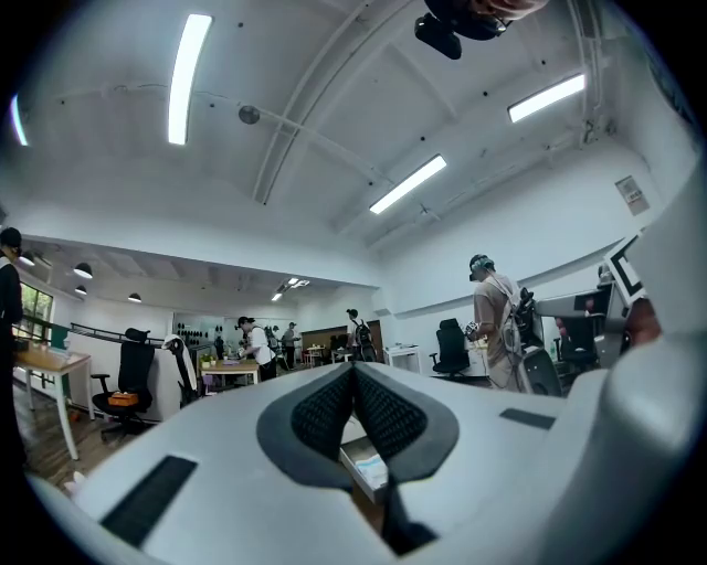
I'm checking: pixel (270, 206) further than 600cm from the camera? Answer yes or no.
no
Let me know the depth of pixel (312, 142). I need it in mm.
about 1819mm
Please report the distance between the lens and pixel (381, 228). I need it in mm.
about 3654mm
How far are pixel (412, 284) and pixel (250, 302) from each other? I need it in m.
about 5.07m
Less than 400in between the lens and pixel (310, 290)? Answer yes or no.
yes
